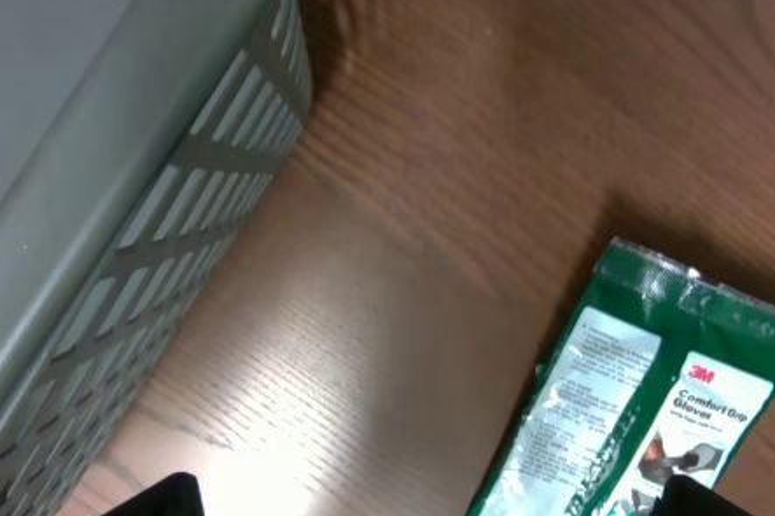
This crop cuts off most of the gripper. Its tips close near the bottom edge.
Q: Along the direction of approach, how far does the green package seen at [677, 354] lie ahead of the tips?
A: 22.4 cm.
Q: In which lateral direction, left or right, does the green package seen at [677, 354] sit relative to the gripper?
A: Right.
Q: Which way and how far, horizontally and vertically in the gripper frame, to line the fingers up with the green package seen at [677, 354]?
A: 15.3 cm right; 10.5 cm down.
